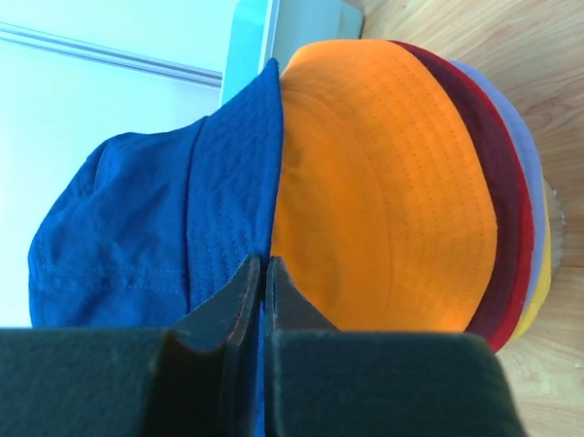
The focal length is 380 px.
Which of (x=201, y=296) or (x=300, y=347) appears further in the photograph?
(x=201, y=296)

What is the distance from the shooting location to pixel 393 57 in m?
0.202

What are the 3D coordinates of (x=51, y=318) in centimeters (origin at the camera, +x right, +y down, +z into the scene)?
(-11.7, 4.9, 18.0)

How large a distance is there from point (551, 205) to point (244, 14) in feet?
1.767

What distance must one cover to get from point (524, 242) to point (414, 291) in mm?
59

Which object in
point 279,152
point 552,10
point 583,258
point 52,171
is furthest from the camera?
point 52,171

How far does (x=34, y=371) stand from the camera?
0.100 feet

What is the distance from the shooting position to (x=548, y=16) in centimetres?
29.2

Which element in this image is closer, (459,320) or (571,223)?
(459,320)

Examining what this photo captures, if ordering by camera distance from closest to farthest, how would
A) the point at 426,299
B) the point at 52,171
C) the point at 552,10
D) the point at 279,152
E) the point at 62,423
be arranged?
the point at 62,423
the point at 279,152
the point at 426,299
the point at 552,10
the point at 52,171

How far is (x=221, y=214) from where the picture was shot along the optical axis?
162mm

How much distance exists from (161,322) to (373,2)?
0.507 m

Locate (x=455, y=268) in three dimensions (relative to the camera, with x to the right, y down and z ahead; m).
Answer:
(0.082, 0.025, 0.191)

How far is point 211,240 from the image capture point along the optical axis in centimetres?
16.4

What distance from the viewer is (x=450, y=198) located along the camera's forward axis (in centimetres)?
18.7

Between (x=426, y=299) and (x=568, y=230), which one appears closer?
(x=426, y=299)

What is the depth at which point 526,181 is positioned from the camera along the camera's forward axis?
0.625 ft

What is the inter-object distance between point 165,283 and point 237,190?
0.179 ft

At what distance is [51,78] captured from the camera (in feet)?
2.748

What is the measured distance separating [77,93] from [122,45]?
0.160 meters

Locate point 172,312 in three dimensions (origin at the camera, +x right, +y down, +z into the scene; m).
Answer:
(-0.054, 0.042, 0.170)

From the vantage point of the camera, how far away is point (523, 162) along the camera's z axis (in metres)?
0.194

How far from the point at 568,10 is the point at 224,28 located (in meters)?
0.827
